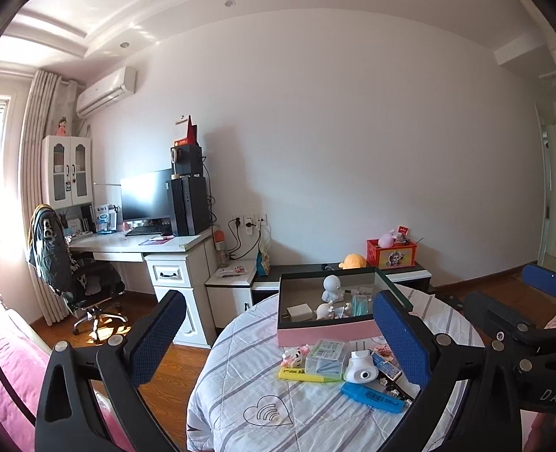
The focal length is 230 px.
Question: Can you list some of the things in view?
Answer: There is an office chair, a desk with a monitor, a tall black speaker, an air conditioner, some drawers and a table holding a box and small items.

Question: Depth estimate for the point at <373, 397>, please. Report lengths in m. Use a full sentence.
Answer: The z-distance from the camera to the point at <373, 397> is 0.23 m.

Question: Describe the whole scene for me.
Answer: This is a room with a wooden floor, a large pale wall and a desk with a monitor on the left. In the middle is a table with a light patterned cover, holding an open box and a scatter of small colourful items. Black gripper parts show at the lower edges of the view.

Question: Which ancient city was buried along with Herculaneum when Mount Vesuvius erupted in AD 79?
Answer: Pompeii was buried along with Herculaneum in that eruption.

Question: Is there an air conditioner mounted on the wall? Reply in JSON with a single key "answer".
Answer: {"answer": "yes"}

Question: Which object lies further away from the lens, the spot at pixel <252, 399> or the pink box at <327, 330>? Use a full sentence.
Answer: Checking the spot at pixel <252, 399> against the pink box at <327, 330>, the farther from the camera turns out to be the pink box at <327, 330>.

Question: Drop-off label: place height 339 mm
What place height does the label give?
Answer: The label gives a place height of 339 mm.

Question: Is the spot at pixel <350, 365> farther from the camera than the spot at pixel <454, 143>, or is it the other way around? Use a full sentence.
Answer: Of the spot at pixel <350, 365> and the spot at pixel <454, 143>, the one with the larger depth is the spot at pixel <454, 143>.

